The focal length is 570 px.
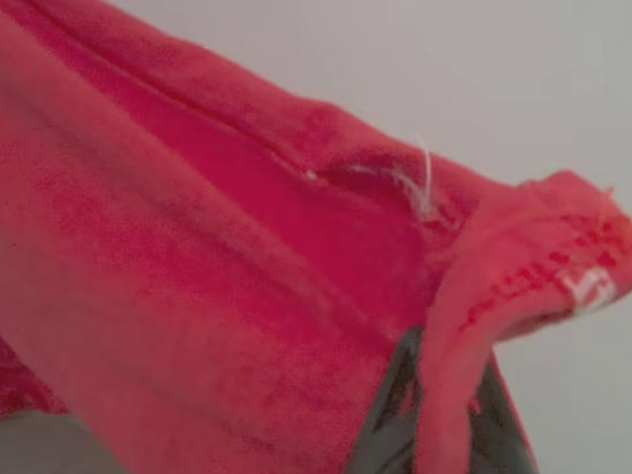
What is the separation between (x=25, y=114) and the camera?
177 mm

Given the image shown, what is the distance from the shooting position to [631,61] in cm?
24.6

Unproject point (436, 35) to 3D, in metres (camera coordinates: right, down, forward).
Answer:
(0.060, -0.100, 0.286)

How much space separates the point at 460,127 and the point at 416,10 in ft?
0.199

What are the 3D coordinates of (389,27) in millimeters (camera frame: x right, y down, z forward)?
(38, -106, 295)

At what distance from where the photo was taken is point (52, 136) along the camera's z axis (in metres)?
0.174

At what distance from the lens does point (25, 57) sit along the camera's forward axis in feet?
0.576

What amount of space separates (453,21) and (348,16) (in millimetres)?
56

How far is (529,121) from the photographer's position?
0.282 m

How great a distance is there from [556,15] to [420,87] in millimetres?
76

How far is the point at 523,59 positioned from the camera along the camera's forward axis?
270 mm

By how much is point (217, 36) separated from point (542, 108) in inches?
7.36

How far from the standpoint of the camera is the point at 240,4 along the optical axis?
0.331 metres

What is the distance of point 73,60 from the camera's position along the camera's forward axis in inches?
6.98

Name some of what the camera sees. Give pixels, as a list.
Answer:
- shirt (123, 208)
- garment (123, 264)
